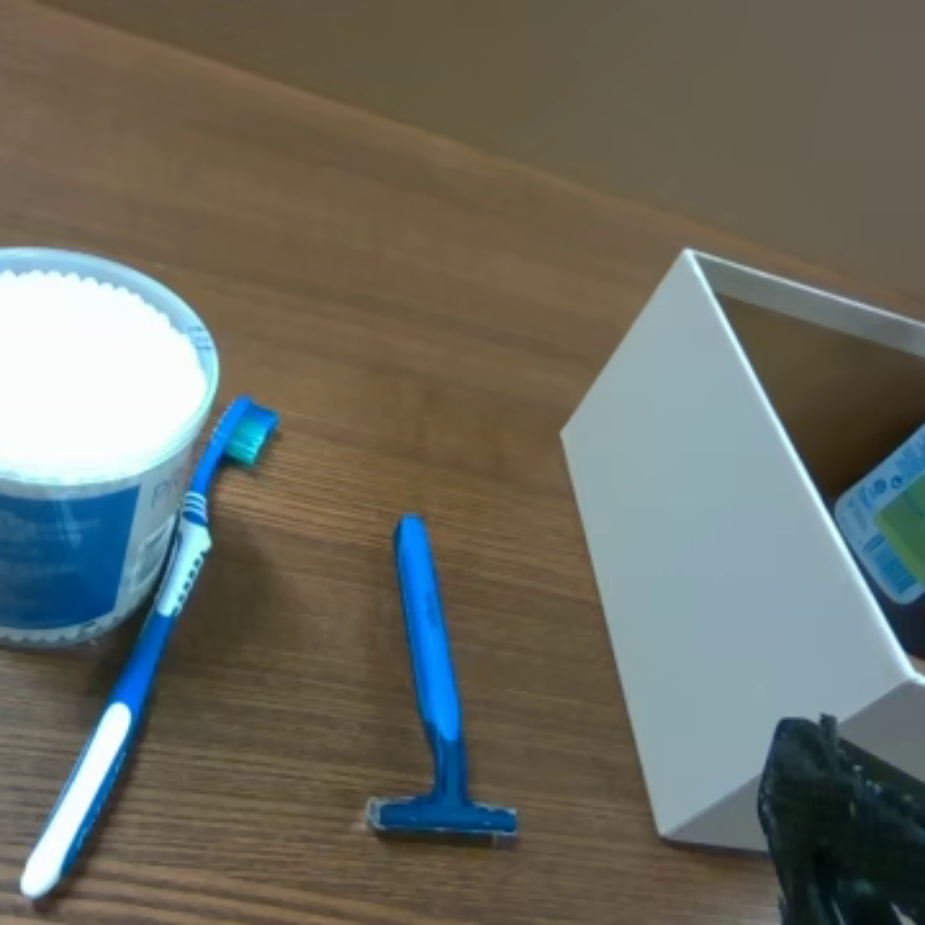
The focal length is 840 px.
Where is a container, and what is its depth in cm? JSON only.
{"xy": [37, 548], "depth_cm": 20.0}
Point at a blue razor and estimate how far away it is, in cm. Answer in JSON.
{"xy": [443, 813], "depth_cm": 23.3}
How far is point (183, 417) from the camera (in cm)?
20.7
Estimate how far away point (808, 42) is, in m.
0.530
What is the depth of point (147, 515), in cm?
21.2
